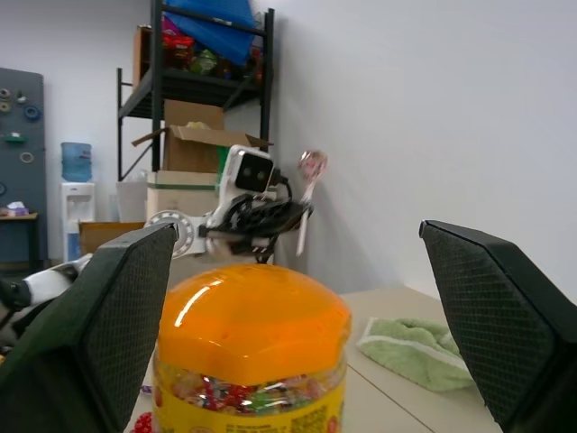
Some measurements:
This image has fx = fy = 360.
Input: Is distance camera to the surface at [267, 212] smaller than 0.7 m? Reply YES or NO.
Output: YES
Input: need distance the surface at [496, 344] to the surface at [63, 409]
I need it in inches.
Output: 3.1 in
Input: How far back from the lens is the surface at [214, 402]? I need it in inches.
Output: 8.0 in
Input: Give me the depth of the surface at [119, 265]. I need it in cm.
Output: 7.0 cm
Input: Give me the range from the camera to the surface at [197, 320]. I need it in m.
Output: 0.217 m
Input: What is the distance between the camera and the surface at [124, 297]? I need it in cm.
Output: 7.0 cm
